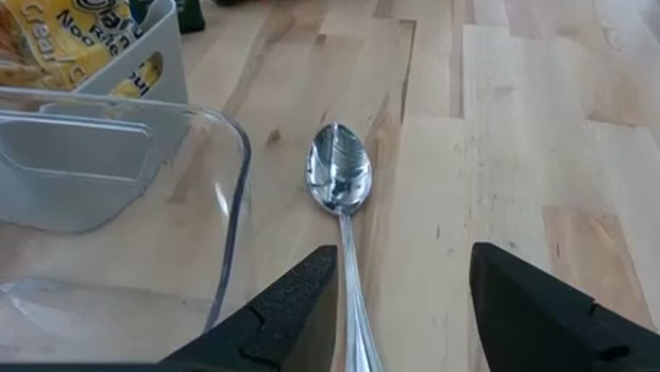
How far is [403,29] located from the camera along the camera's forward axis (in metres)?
0.429

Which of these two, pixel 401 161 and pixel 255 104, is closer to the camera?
pixel 401 161

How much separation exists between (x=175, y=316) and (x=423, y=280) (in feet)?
0.394

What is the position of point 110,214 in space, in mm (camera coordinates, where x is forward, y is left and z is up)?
(271, 122, -16)

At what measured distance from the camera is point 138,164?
244 millimetres

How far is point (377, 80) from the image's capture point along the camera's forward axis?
0.367m

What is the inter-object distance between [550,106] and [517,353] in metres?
0.301

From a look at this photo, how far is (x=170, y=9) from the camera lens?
28.8cm

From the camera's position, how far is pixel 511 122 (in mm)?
324

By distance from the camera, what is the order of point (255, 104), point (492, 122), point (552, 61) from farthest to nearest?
point (552, 61), point (255, 104), point (492, 122)

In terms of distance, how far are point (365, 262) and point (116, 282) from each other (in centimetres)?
12.5

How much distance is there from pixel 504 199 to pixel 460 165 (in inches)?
1.43

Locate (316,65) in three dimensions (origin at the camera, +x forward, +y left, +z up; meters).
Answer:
(0.386, 0.011, 0.099)

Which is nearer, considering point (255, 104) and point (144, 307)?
point (144, 307)

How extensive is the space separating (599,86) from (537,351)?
349mm

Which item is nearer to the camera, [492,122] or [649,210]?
[649,210]

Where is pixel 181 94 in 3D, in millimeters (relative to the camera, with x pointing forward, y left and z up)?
(310, 96, 59)

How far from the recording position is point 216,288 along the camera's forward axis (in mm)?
236

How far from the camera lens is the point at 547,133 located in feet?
1.027

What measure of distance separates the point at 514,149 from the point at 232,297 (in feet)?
0.653

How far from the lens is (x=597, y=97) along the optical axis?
0.341 m

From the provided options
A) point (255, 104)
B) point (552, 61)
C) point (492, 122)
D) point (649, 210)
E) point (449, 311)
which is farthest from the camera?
point (552, 61)

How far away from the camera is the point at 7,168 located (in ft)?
0.729
